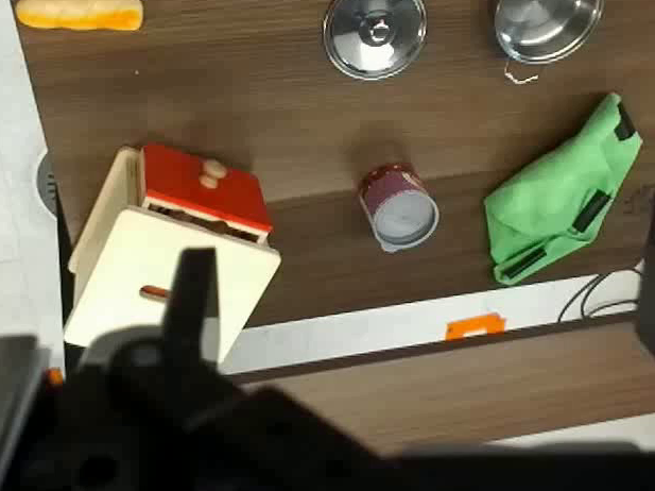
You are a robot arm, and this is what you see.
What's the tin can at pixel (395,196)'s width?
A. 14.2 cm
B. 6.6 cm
B. 6.6 cm
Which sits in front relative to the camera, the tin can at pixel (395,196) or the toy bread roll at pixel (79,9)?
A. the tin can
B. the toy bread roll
B. the toy bread roll
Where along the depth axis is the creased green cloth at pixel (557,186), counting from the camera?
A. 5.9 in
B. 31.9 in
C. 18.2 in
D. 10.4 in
B. 31.9 in
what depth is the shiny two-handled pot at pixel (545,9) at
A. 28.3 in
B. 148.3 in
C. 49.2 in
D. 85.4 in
A. 28.3 in
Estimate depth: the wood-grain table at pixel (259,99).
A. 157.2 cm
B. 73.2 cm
B. 73.2 cm
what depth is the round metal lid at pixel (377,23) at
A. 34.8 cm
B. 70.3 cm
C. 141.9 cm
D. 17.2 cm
B. 70.3 cm
